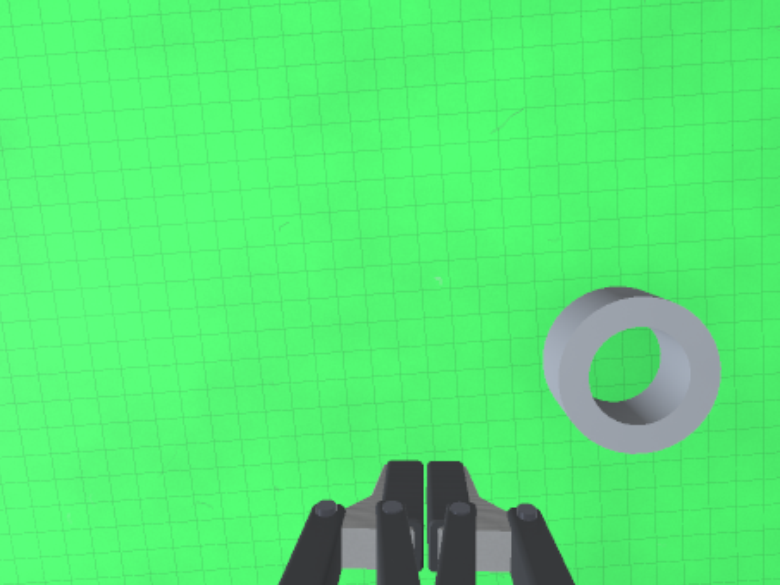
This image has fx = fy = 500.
To line up with the roll of tape at (670, 387), the gripper must shift right.
To line up with the point at (701, 147), the gripper must shift right.
To line up with the point at (19, 482), the gripper must shift left.
To line up with the point at (19, 35), the gripper must shift left.
Looking down the gripper's axis, the fingertips are behind the roll of tape at (670, 387) by 3 centimeters.
In the gripper frame, the vertical correction needed to align with the roll of tape at (670, 387) is 2 centimeters up.
In the end effector's frame, the point at (701, 147)'s up/down displacement from the approach line is 10 centimeters up.
From the viewpoint of this photo, the point at (701, 147) is 17 centimeters away.
